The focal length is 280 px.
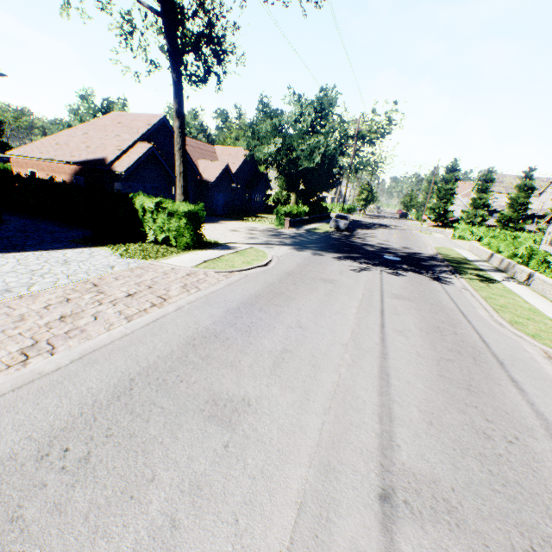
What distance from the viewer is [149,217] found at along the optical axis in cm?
1364

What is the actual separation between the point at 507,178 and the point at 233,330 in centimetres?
8118

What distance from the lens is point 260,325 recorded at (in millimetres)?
6992

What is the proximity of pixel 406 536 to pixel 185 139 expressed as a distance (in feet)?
48.5

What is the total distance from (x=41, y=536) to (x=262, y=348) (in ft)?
13.2

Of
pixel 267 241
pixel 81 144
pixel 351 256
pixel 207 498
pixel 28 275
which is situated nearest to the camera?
pixel 207 498

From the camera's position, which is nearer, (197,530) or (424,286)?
(197,530)

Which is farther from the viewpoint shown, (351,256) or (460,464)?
(351,256)

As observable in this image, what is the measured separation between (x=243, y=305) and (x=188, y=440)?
452cm

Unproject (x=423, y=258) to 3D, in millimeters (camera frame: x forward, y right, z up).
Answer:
(19312, 10290, 1237)

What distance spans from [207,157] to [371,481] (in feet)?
113

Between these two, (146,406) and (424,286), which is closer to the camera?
(146,406)

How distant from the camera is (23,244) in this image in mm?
11227

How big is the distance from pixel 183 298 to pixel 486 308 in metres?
10.8

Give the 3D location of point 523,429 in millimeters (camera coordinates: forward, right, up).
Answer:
(4629, 4144, -2568)

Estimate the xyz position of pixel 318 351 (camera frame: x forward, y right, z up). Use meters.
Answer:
(6.19, 0.96, -1.69)

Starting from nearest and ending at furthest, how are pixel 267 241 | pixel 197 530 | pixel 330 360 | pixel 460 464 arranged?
pixel 197 530 < pixel 460 464 < pixel 330 360 < pixel 267 241

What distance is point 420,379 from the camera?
5.64 meters

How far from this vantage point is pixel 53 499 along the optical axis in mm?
2859

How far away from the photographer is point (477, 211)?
48375mm

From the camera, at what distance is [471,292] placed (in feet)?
40.1

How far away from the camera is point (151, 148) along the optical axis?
64.0 ft

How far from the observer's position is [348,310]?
868 centimetres
